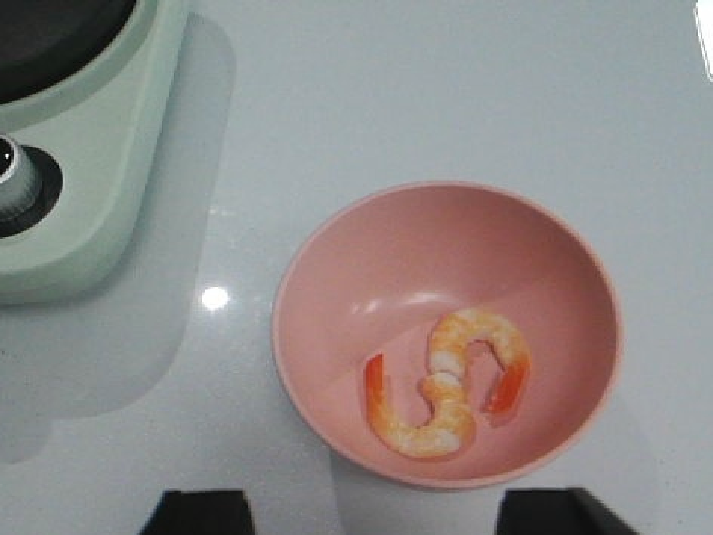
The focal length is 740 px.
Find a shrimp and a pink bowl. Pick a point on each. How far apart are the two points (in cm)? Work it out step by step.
Shrimp: at (444, 434), depth: about 29.6 cm
Pink bowl: at (417, 253), depth: about 32.5 cm
Offset in the image plane: about 7.7 cm
Depth offset = 32.5 - 29.6 = 2.9 cm
Total distance = sqrt(offset in the image plane^2 + depth offset^2) = sqrt(7.7^2 + 2.9^2) = 8.2 cm
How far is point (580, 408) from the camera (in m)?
0.272
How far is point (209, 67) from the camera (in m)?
0.445
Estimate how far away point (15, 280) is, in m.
0.320
